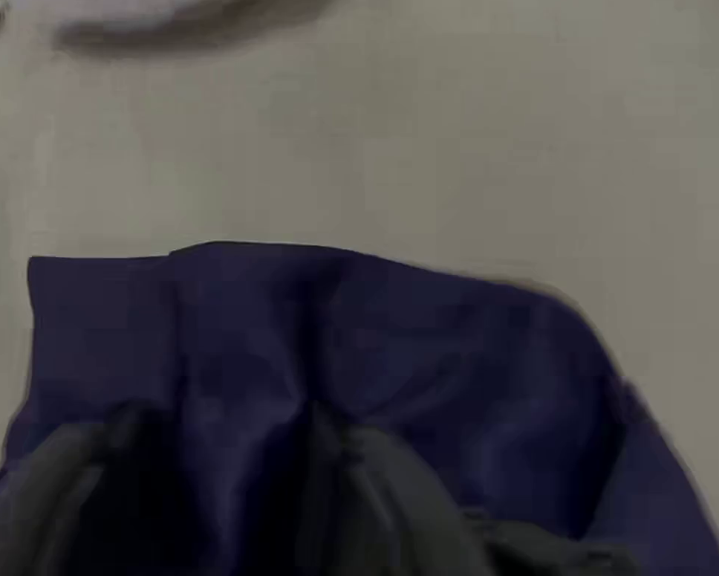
[request] camera to point (517, 33) distance pls
A) 0.103 meters
B) 0.169 meters
[reply] B
[request] What's the distance from my viewpoint to point (419, 128)?
A) 0.679 meters
B) 0.238 meters
C) 0.141 meters
D) 0.402 meters
[reply] C
[request] what is distance of point (294, 102) to the camera
A) 0.035 meters
B) 0.139 meters
C) 0.088 meters
D) 0.056 meters
[reply] B
[request] Determine whether point (495, 437) or point (578, 191) is closer to the camera.
A) point (495, 437)
B) point (578, 191)
[reply] A
[request] Say the depth of point (284, 363).
A) 0.094 meters
B) 0.162 meters
C) 0.055 meters
D) 0.277 meters
[reply] A
[request] At what distance from the camera does point (434, 244) appear?
A) 0.127 meters
B) 0.070 meters
C) 0.039 meters
[reply] A
[request] Point (294, 102) is how far from point (517, 33)?
A) 0.191 meters
B) 0.116 meters
C) 0.315 meters
D) 0.520 meters
[reply] B
